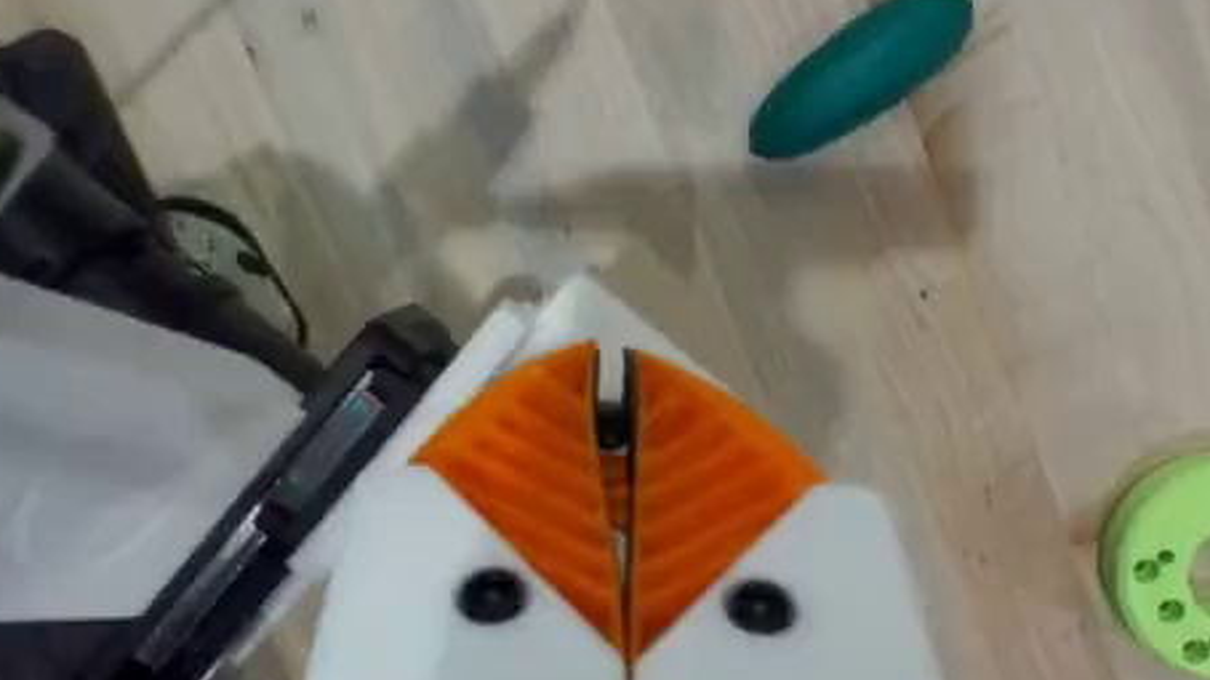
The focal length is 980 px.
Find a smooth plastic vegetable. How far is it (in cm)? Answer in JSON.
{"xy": [862, 70], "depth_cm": 34.4}
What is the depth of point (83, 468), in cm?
16.9
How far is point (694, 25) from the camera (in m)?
0.375
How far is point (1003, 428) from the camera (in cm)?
39.1
